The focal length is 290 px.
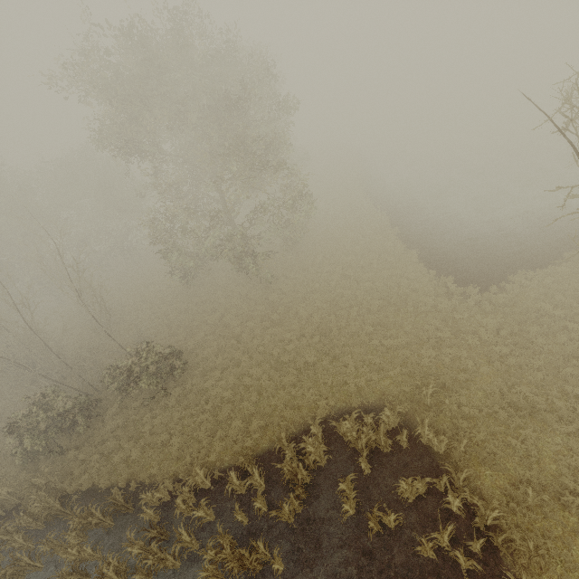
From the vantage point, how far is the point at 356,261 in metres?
23.2

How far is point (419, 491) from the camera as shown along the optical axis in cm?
986

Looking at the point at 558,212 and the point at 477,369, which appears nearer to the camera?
the point at 477,369

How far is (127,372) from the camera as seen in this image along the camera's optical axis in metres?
16.0

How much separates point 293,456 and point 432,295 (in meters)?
12.0

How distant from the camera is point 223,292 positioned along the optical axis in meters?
25.2

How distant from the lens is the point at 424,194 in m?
29.4

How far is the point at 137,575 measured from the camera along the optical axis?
10.5m

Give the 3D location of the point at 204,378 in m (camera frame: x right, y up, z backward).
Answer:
(-5.30, -5.58, -18.12)

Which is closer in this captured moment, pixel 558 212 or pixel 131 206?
pixel 558 212

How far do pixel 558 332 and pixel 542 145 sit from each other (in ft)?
91.6

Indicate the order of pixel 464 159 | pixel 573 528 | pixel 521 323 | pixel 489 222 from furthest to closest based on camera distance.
pixel 464 159, pixel 489 222, pixel 521 323, pixel 573 528

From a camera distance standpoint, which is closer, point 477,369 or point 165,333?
point 477,369

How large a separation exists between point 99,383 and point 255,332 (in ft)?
38.4

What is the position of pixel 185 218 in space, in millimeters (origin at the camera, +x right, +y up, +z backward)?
(-7928, 5435, -22156)

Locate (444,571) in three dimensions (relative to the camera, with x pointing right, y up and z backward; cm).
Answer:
(477, -867, -891)

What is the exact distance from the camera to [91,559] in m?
11.8

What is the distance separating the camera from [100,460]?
15.5 metres

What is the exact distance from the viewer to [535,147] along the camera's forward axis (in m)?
30.4

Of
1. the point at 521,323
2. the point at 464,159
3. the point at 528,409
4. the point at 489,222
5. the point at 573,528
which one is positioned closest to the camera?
the point at 573,528
